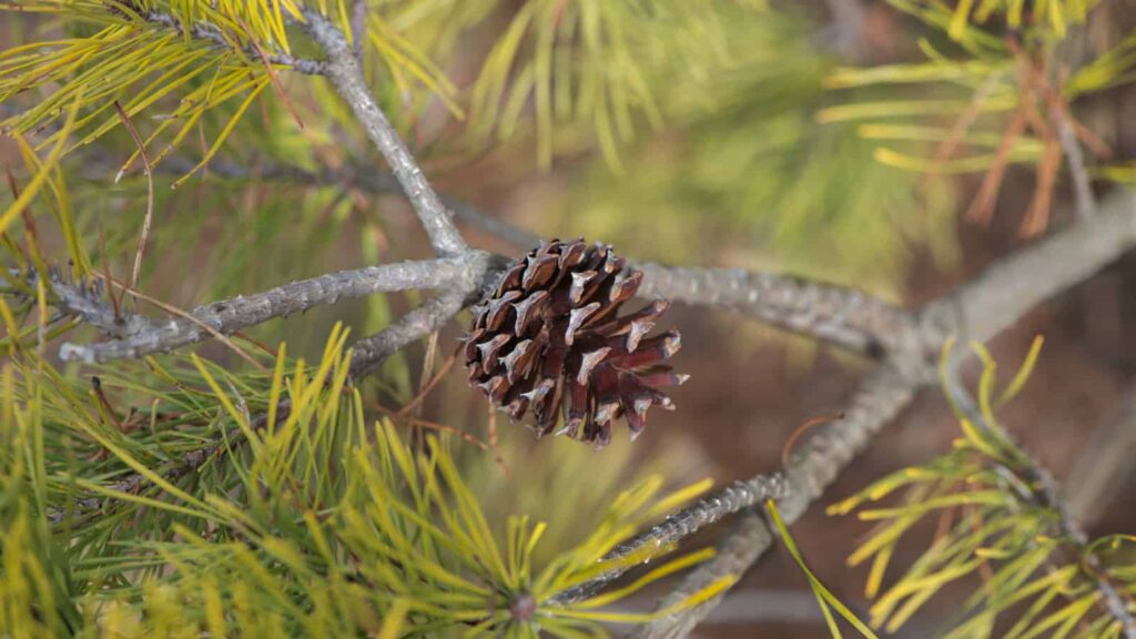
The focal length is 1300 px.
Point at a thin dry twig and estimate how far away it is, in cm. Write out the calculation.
Pixel: (282, 306)
Edges: (63, 357), (486, 259)
Apparent size = √((486 - 63)² + (357 - 259)²) = 434 px
True size ≈ 10.5 cm
Depth = focal length × true size / apparent size = 1300 × 10.5 / 434 = 31.5 cm
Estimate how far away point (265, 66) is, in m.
0.345
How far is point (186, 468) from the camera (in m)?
0.346
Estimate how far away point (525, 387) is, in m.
0.355
